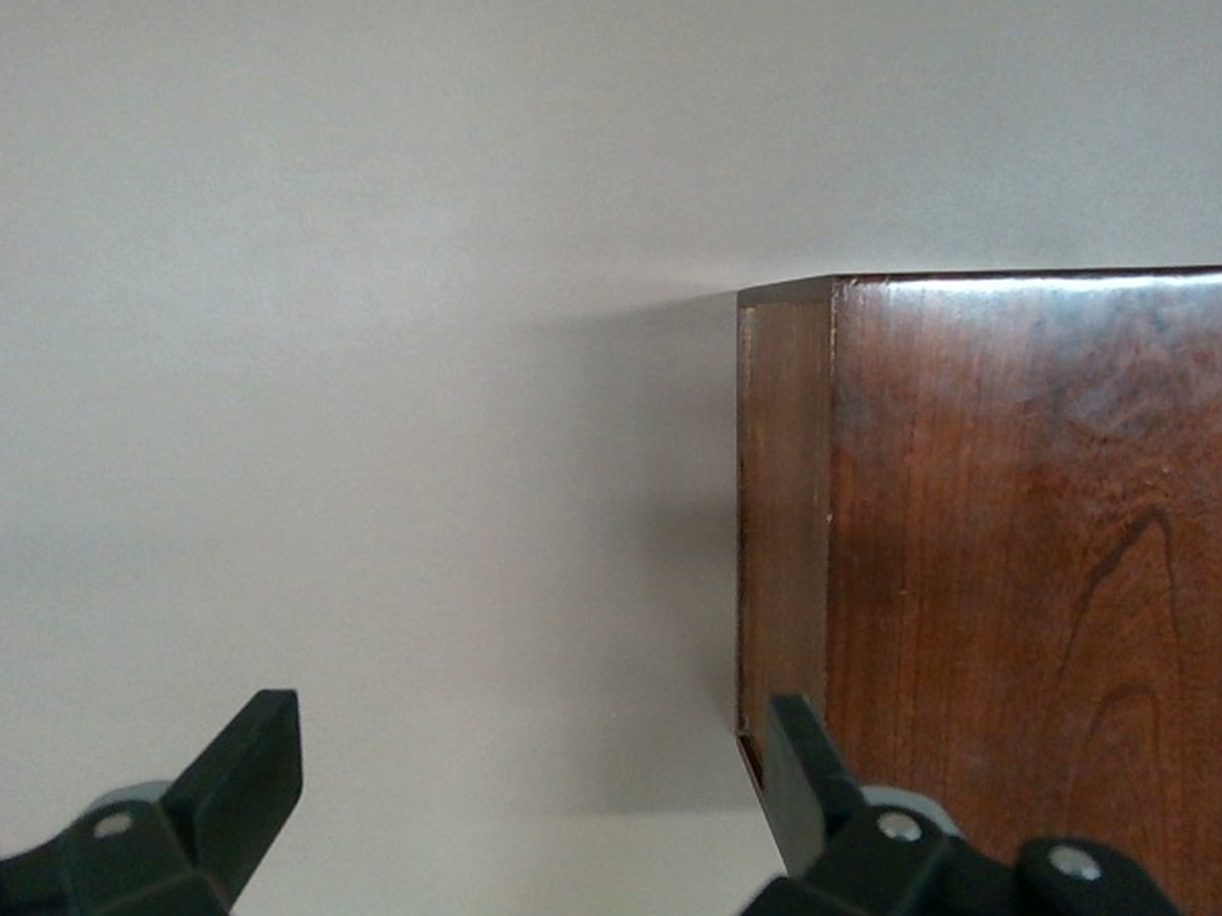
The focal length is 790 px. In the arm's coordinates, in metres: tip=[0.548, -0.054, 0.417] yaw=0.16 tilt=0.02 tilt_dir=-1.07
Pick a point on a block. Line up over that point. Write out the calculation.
Block: pixel (986, 458)
Spot straight below the gripper: (564, 458)
Error right in the image ~ 0.204 m
Error up in the image ~ 0.027 m
Image right, in the arm's axes = (cos(yaw), sin(yaw)) = (cos(0.16), sin(0.16)) = (0.987, 0.159)
Image up, in the arm's axes = (-sin(yaw), cos(yaw)) = (-0.159, 0.987)
Move = error right * image right + error up * image up = 0.204 * (0.987, 0.159) + 0.027 * (-0.159, 0.987) = (0.197, 0.059) m
New position = tip + move = (0.548, -0.054) + (0.197, 0.059) = (0.745, 0.005) m
Distance to move = sqrt(0.197**2 + 0.059**2) = 0.206 m
Lined up already (within 0.02 m)? 0.206 >= 0.02, so no
